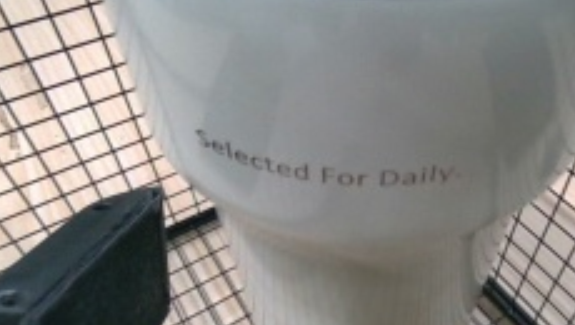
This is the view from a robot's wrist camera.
point (81, 218) camera distance = 8.4 cm.
cream tumbler in view = Yes.
proximity winner point (203, 11) vs point (336, 291) = Point (203, 11).
